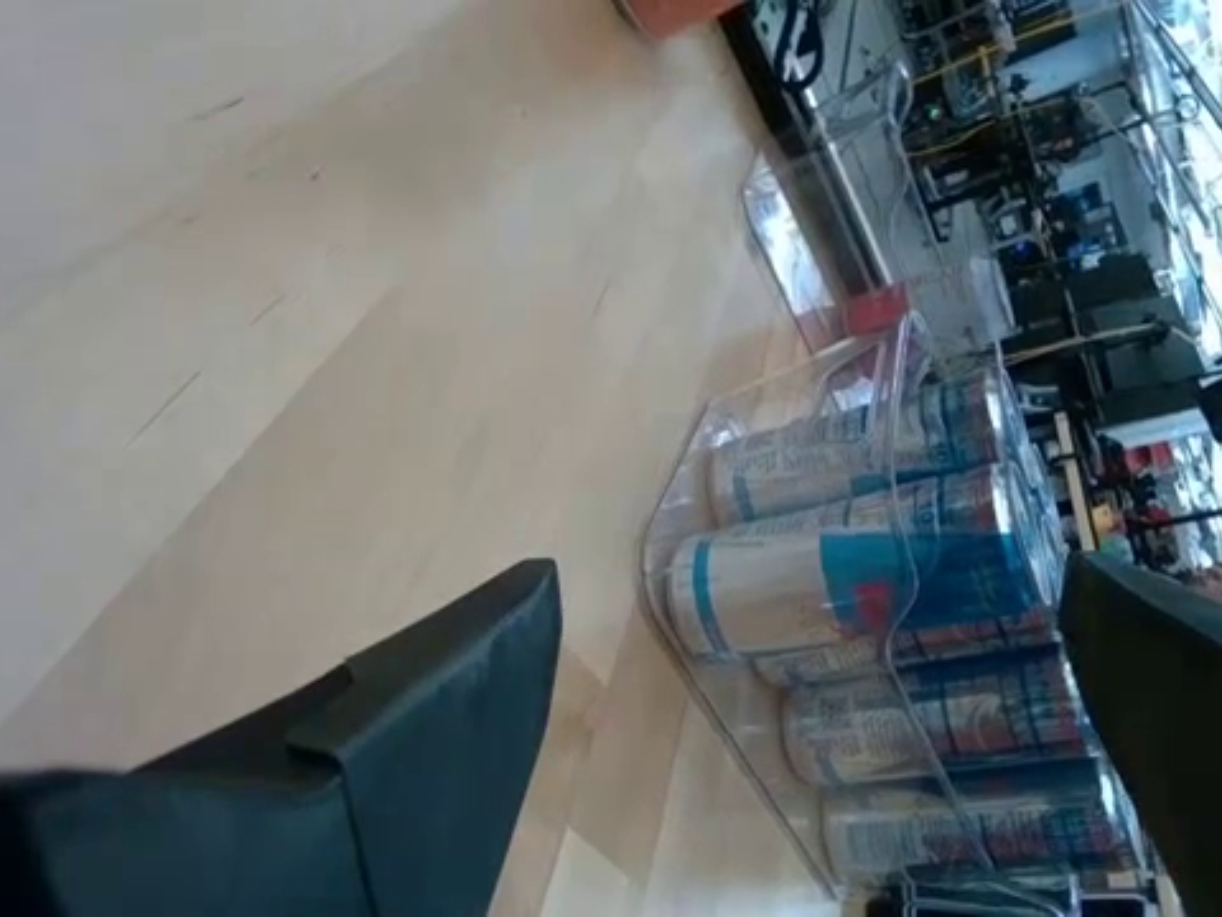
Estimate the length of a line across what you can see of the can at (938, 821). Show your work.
Physical span ≈ 12.9 cm
Opposite edges: (825, 827), (1117, 813)
Span in pixels = √((1117 − 825)² + (827 − 813)²) = 292 px
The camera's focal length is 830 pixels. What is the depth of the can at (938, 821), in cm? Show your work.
Distance = focal length × physical span / span in pixels = 830 × 12.9 / 292 = 36.7 cm
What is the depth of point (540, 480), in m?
0.280
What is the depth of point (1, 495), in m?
0.144
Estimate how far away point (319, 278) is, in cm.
21.8
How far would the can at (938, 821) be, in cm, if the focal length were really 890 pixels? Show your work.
Distance = focal length × physical span / span in pixels = 890 × 12.9 / 292 = 39.3 cm
